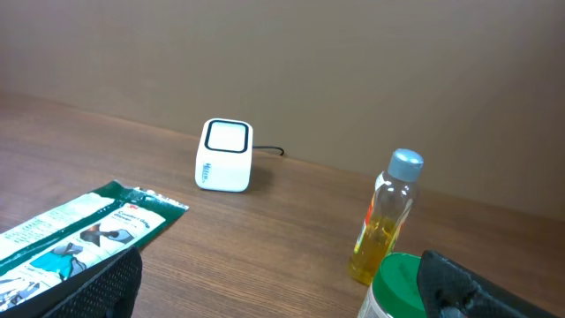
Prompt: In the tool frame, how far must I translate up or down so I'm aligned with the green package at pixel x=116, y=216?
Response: Shift 15.1 centimetres down.

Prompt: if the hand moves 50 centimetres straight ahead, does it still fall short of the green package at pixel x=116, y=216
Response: No

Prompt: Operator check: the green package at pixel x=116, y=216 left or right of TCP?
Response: Looks like left.

